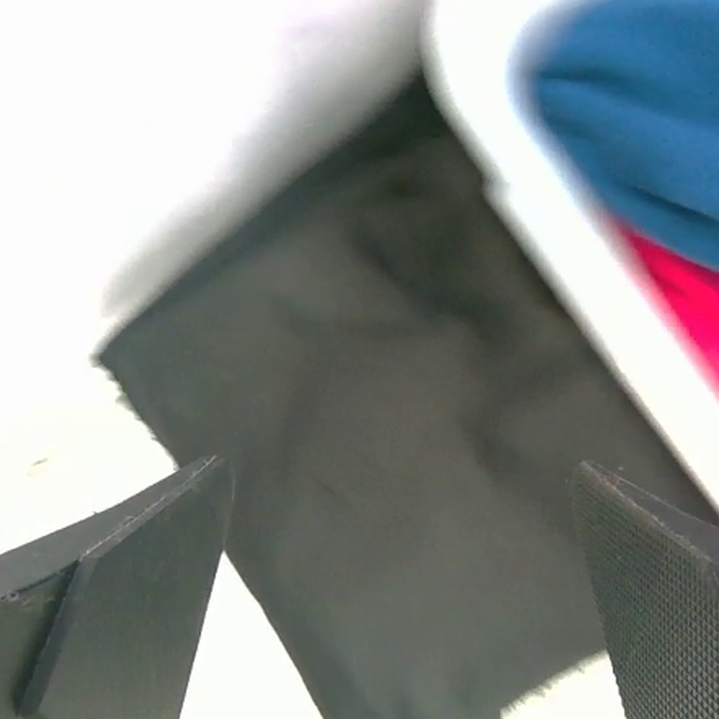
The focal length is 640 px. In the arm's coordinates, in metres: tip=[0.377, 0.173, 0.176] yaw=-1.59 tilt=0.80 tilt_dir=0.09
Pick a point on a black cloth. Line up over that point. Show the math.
Black cloth: pixel (402, 399)
Where the gripper would land: (433, 417)
Offset right in the image ≈ -0.013 m
Offset up in the image ≈ 0.008 m
Image right, in the arm's axes = (cos(yaw), sin(yaw)) = (cos(-1.59), sin(-1.59)) = (-0.019, -1.000)
Image up, in the arm's axes = (-sin(yaw), cos(yaw)) = (1.000, -0.019)
Move = offset right × image right + offset up × image up = -0.013 × (-0.019, -1.000) + 0.008 × (1.000, -0.019) = (0.008, 0.013) m
New position = tip + move = (0.377, 0.173) + (0.008, 0.013) = (0.385, 0.186) m
Distance to move = √(0.008² + 0.013²) = 0.015 m
Lined up to begin with (within 0.02 m)? 0.015 < 0.02, so yes
